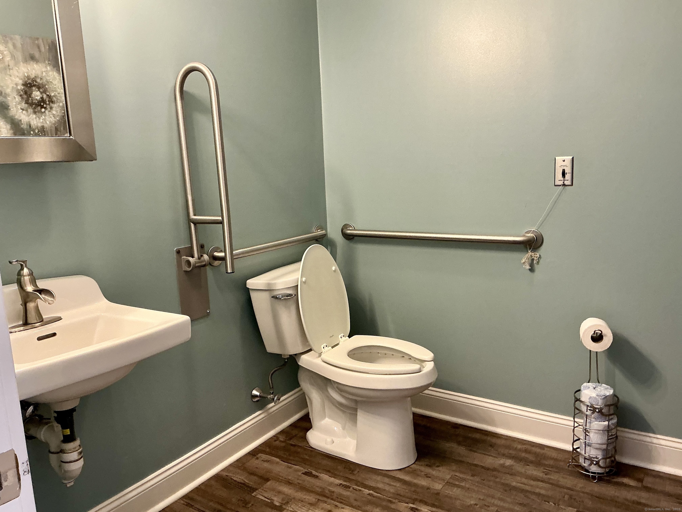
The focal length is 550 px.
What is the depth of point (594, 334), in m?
2.055
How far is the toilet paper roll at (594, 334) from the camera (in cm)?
210.6
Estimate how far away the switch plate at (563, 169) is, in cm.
217.1
